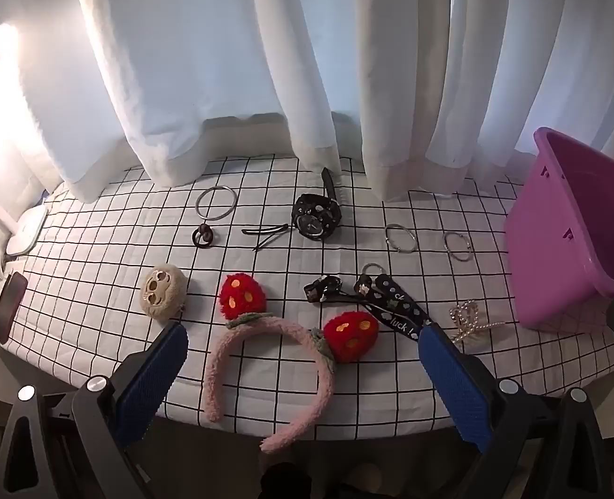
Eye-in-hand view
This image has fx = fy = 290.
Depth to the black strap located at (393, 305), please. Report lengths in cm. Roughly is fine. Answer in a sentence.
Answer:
The z-distance from the camera to the black strap located at (393, 305) is 33 cm.
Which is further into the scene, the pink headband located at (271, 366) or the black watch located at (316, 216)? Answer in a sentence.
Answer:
Measured from the camera, the farther of the pink headband located at (271, 366) and the black watch located at (316, 216) is the black watch.
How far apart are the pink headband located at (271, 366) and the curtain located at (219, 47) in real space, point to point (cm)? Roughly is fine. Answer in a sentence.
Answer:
The direct distance between the pink headband located at (271, 366) and the curtain located at (219, 47) works out to 46 cm.
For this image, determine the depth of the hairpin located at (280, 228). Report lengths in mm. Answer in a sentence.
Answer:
The depth of the hairpin located at (280, 228) is 423 mm.
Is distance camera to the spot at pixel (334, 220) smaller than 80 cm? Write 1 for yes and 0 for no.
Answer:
1
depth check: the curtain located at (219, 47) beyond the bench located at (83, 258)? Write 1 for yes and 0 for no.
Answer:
0
